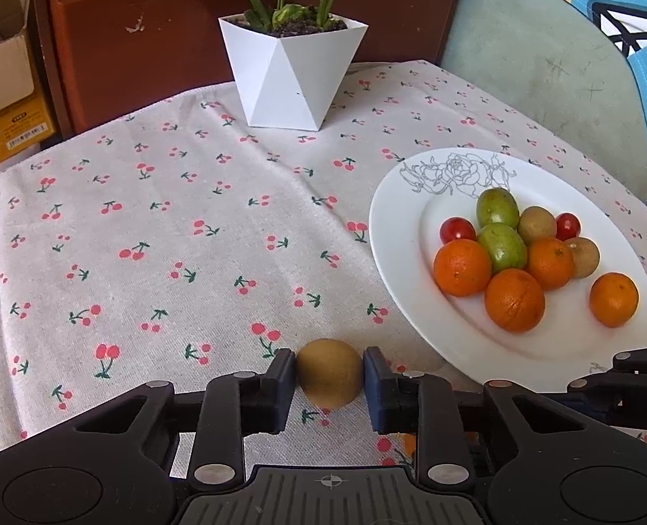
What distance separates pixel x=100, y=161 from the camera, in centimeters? about 25.2 centimeters
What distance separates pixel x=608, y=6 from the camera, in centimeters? about 26.5 centimeters
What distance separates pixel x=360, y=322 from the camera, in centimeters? about 19.2 centimeters
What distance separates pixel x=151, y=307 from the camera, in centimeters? about 18.2 centimeters
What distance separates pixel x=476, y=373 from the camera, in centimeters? about 16.1 centimeters
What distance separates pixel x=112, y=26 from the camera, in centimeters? about 22.6 centimeters
